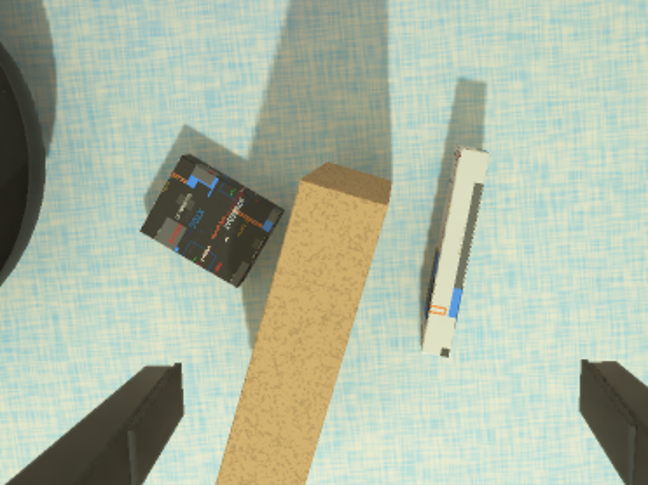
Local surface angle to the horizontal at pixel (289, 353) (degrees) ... 0
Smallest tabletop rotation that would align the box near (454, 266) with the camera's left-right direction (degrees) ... 80
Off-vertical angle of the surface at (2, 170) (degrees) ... 66
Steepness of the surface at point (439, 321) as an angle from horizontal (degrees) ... 1
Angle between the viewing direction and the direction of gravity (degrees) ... 11
